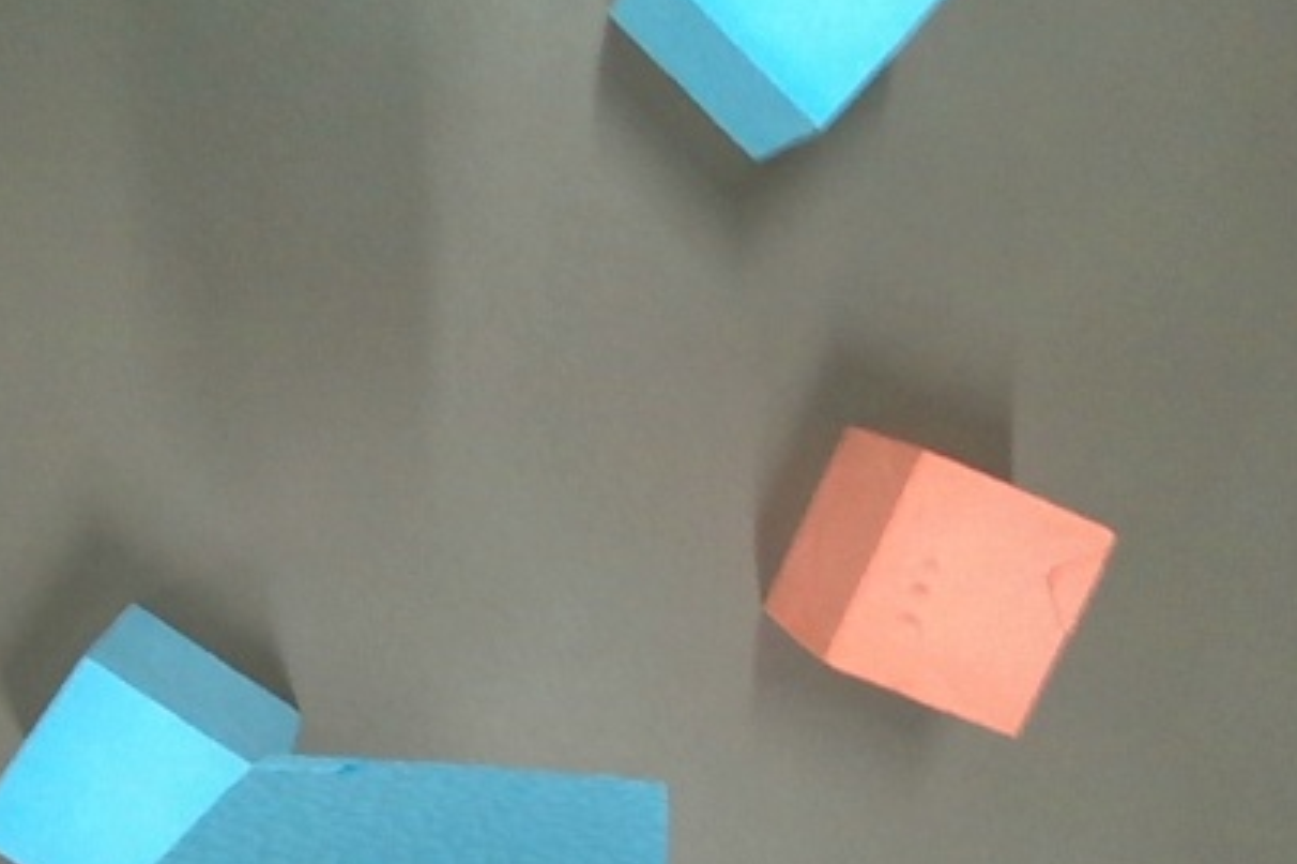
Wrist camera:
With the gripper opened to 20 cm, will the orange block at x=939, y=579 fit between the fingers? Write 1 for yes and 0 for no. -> 1
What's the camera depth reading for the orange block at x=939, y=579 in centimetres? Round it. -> 33 cm
